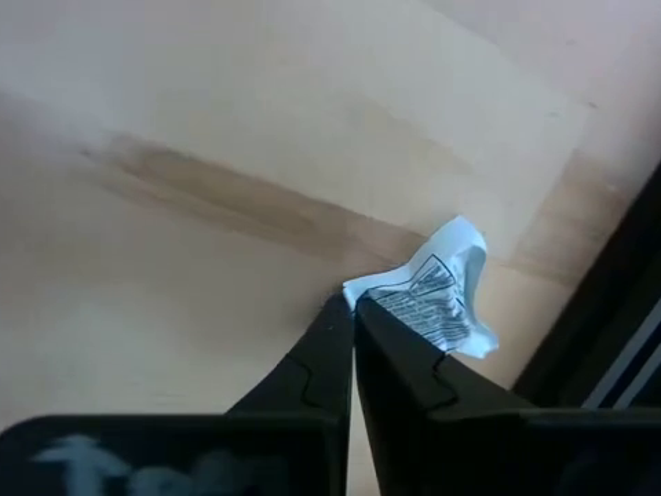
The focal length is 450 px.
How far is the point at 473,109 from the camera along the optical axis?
0.103m

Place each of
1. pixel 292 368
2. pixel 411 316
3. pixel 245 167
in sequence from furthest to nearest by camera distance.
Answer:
pixel 411 316, pixel 245 167, pixel 292 368

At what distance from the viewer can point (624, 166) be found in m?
0.123

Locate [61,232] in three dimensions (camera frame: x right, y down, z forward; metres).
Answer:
(-0.053, -0.003, 0.087)

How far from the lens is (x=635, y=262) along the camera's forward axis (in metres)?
0.130

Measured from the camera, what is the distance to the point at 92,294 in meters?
0.094

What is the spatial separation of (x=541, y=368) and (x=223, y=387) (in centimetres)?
9.9

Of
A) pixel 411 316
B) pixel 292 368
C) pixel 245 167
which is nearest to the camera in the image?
pixel 292 368

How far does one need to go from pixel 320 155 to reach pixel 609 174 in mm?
83

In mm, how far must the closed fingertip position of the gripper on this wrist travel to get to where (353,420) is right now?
42

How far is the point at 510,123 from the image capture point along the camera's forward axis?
0.352ft

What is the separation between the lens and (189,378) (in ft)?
0.359

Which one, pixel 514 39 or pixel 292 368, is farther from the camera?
pixel 514 39

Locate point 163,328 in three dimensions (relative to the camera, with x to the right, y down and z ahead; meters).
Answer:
(-0.039, 0.019, 0.102)

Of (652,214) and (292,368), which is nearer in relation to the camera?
(292,368)

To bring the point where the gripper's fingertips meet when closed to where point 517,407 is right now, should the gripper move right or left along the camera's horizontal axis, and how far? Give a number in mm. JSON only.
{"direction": "right", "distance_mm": 17}

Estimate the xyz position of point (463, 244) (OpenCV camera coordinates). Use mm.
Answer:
(34, -1, 115)

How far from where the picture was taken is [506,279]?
128mm

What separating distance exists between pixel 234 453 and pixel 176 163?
0.068 meters

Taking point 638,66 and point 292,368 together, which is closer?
point 292,368

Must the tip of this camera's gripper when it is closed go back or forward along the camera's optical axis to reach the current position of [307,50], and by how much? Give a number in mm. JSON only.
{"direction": "back", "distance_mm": 23}

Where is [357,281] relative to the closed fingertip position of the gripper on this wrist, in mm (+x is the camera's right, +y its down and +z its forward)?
(-1, -10, 0)

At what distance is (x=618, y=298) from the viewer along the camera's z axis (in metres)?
0.133

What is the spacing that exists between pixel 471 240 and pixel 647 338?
6.6 centimetres

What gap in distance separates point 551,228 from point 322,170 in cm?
6.9

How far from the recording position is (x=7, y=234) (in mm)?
84

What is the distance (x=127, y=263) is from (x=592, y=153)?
0.118 m
